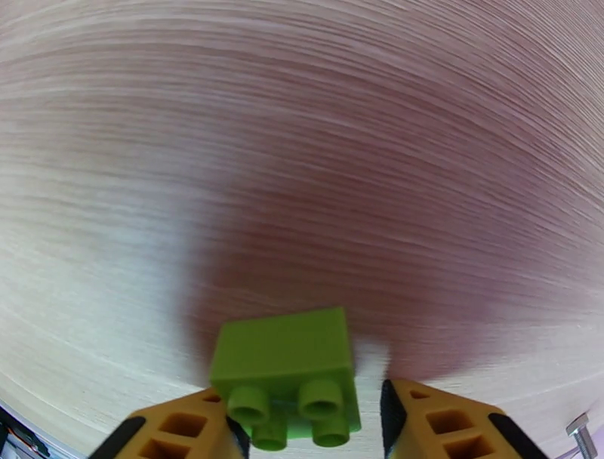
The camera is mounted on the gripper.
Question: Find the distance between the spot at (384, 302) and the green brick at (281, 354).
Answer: 2.8 centimeters

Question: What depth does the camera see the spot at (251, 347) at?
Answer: 6.8 centimeters

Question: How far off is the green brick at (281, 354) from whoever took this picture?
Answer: 6.5 centimeters

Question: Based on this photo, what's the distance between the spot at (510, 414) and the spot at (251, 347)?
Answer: 14.0 centimeters

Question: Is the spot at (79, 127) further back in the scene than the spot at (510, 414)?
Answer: nope

